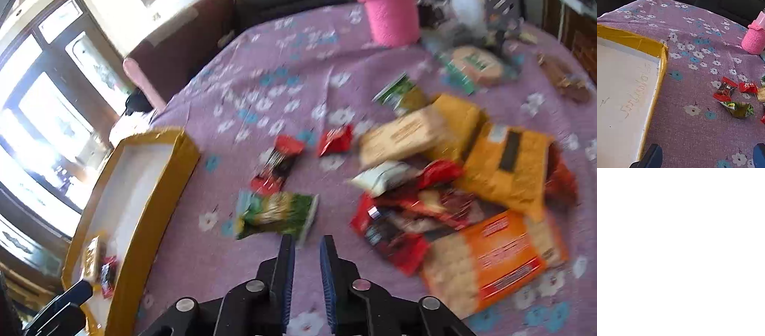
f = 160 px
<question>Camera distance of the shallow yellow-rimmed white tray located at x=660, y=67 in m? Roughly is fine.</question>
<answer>approximately 0.27 m</answer>
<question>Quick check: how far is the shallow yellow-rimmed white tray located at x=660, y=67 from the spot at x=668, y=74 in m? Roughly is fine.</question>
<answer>approximately 0.04 m</answer>
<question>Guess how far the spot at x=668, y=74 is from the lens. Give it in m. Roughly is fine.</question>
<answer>approximately 0.31 m</answer>
